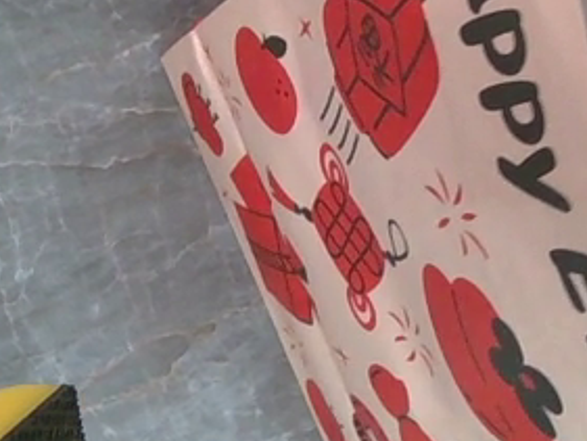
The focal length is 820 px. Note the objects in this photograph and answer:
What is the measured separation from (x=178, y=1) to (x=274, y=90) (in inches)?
5.19

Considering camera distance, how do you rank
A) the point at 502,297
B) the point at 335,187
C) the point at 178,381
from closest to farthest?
1. the point at 502,297
2. the point at 335,187
3. the point at 178,381

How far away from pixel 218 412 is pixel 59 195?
0.116 meters

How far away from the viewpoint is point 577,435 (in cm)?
18.9

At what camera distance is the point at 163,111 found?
366mm

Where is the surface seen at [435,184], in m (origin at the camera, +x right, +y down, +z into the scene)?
(0.035, -0.009, 0.198)

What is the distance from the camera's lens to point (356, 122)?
0.221 metres

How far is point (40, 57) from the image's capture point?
346 millimetres

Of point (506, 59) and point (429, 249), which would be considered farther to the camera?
point (429, 249)

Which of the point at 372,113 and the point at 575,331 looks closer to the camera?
the point at 575,331

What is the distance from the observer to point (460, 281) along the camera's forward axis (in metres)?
0.206

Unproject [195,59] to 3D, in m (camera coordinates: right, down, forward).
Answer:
(-0.038, -0.062, 0.317)

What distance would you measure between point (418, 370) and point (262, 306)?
0.454 ft

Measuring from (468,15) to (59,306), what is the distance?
9.45 inches

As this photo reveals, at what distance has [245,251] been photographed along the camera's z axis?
1.229ft

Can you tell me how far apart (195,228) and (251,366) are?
6.7 cm

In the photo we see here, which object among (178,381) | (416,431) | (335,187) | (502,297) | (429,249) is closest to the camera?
(502,297)

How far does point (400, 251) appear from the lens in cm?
23.1

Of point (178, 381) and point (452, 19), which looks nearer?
point (452, 19)

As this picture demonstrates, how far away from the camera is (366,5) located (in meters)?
0.192

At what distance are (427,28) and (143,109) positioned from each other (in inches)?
8.32

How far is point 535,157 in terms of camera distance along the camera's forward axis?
0.158 m

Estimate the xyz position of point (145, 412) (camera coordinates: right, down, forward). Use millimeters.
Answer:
(-61, 79, 361)
